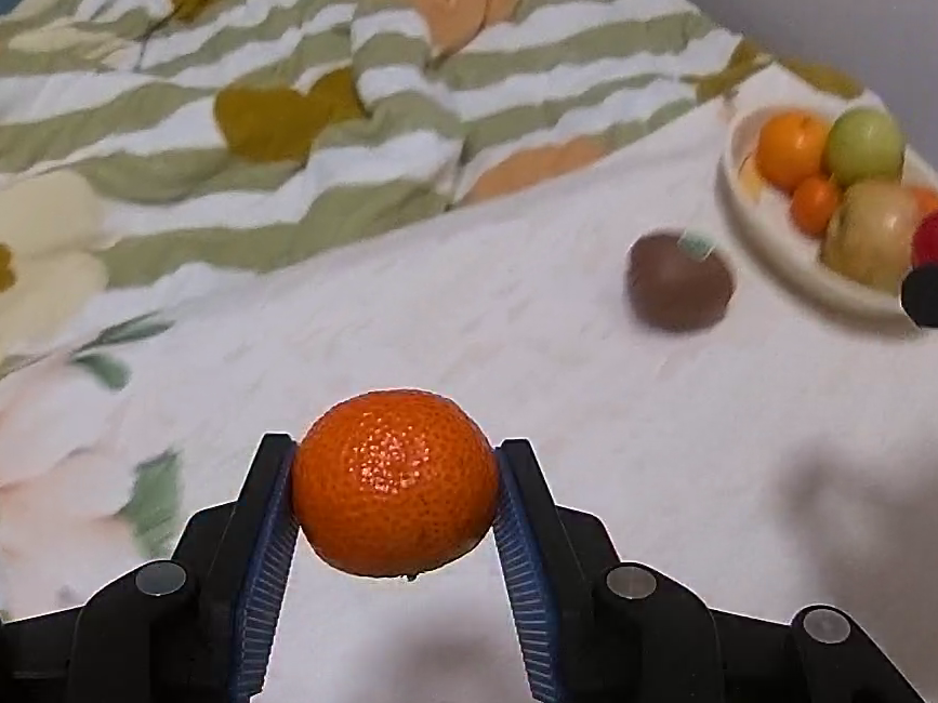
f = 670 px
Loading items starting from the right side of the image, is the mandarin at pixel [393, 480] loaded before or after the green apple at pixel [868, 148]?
After

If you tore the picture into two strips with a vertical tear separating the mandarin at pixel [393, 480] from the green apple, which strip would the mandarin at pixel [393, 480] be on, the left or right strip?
Left

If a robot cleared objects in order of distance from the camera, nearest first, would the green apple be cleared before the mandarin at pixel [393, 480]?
No

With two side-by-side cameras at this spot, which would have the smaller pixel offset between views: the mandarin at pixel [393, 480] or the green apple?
The green apple

